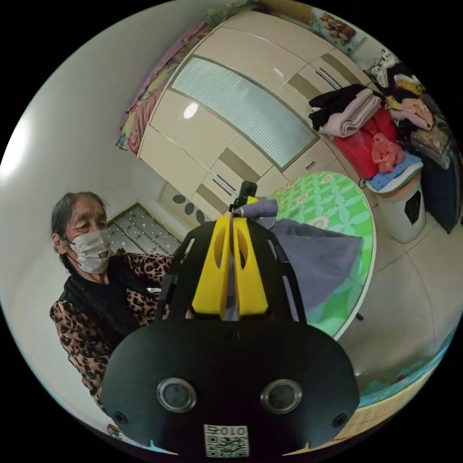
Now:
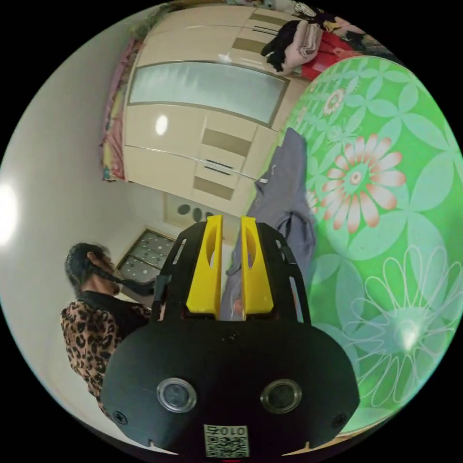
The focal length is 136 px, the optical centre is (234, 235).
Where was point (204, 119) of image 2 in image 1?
[229, 138]
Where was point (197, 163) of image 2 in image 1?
[207, 174]
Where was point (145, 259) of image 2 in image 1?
[127, 231]
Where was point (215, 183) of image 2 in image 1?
[217, 196]
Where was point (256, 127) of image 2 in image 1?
[270, 167]
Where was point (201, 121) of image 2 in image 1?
[226, 139]
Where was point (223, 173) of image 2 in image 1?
[226, 192]
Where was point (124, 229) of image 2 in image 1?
[114, 195]
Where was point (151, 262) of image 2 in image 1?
[132, 236]
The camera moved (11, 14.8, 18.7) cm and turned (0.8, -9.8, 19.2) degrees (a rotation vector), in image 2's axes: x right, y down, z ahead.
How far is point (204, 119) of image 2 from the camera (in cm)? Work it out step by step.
Match in image 1: (229, 138)
Lens distortion: too large to triangulate
Estimated depth ≈ 84.9 cm
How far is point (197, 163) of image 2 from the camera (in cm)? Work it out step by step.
Match in image 1: (207, 174)
Lens distortion: too large to triangulate
Estimated depth ≈ 113.1 cm
